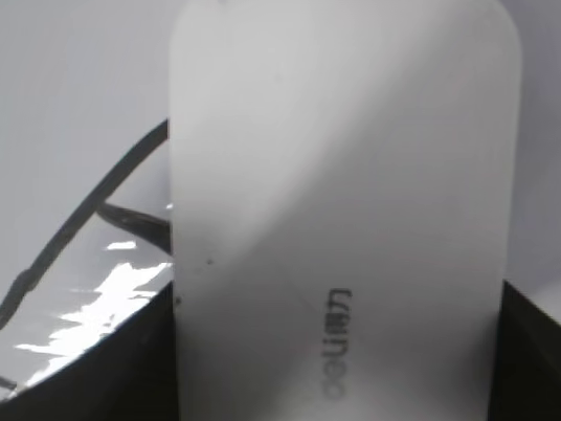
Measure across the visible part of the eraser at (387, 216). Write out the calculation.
True size ≈ 5.8 cm
Edges: (172, 216), (509, 216)
Size in the image = 509 - 172 = 337 px
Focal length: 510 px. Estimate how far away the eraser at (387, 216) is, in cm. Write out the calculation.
Depth = focal length · true size / size in the image = 510 · 5.8 / 337 = 8.8 cm
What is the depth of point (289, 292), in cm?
9.0
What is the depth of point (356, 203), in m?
0.088
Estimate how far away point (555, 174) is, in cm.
13.5
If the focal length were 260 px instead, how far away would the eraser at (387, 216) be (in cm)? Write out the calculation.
Depth = focal length · true size / size in the image = 260 · 5.8 / 337 = 4.5 cm
